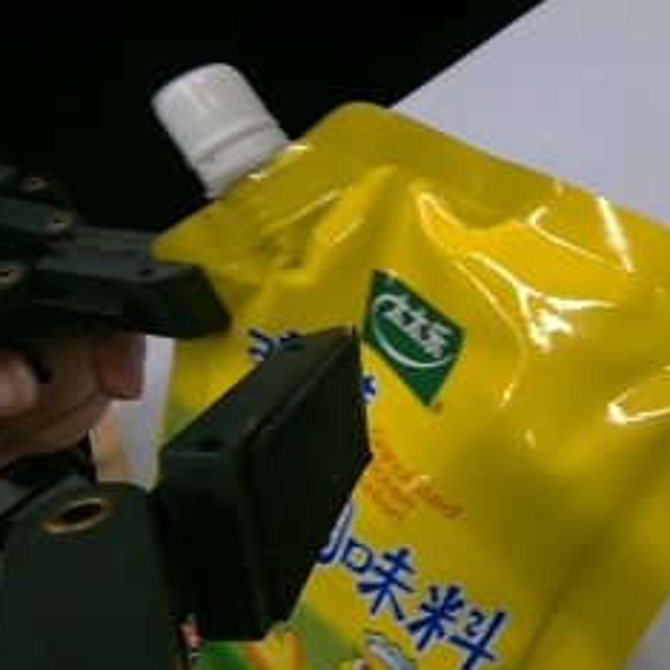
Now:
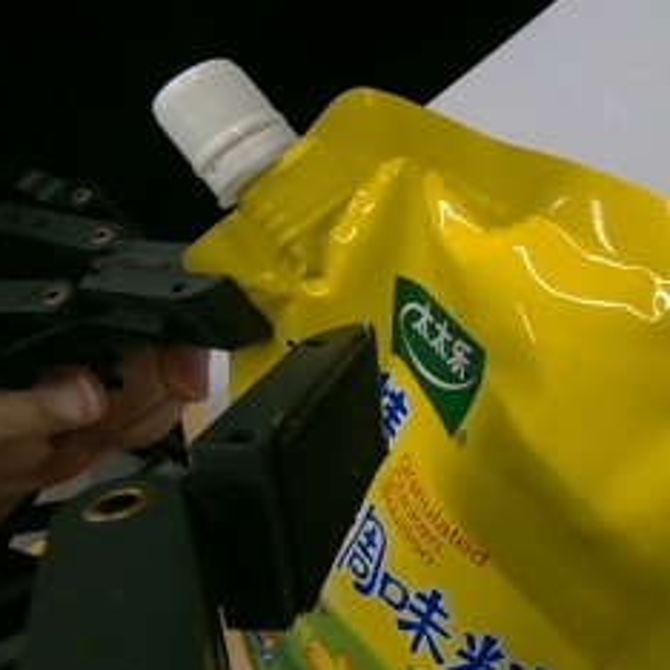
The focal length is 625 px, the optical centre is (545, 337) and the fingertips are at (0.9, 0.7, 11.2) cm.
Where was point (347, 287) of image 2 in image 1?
[326, 278]
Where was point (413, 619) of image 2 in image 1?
[376, 580]
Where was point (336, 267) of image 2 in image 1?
[318, 259]
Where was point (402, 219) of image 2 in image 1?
[385, 220]
